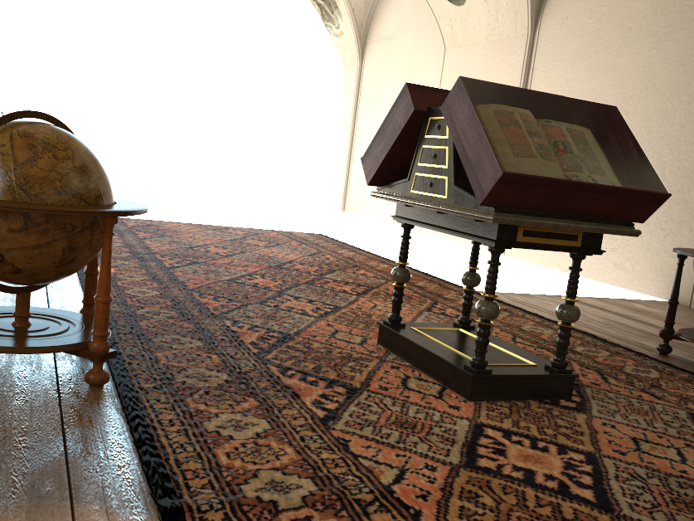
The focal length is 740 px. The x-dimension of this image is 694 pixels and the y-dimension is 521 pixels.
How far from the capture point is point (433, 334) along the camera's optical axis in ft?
17.9

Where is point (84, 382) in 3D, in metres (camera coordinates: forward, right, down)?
(4.07, -1.46, 0.67)

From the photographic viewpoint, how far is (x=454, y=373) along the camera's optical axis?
15.3ft

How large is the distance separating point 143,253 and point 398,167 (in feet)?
14.4

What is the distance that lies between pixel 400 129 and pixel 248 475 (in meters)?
2.83

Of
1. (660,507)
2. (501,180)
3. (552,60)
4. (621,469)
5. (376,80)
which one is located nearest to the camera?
(660,507)

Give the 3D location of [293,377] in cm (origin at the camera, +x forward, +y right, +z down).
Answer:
(456, -33, 72)

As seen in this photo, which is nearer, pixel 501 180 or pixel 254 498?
pixel 254 498

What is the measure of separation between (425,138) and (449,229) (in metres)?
0.65

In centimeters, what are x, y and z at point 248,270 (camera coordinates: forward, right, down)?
(849, -114, 11)

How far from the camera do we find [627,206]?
14.7 feet

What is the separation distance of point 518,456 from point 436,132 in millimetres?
2183

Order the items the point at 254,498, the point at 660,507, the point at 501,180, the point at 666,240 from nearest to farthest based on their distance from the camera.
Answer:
the point at 254,498
the point at 660,507
the point at 501,180
the point at 666,240

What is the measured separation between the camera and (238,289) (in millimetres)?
7240

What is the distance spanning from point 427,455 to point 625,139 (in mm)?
2501

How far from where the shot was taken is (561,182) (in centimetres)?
416

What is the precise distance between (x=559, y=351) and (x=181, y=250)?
19.2 feet

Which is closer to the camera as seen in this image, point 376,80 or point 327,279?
point 327,279

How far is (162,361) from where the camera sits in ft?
14.9

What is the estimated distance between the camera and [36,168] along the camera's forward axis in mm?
3715

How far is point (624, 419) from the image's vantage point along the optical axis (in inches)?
178

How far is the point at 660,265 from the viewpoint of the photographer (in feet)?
35.4

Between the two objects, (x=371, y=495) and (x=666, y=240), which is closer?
(x=371, y=495)
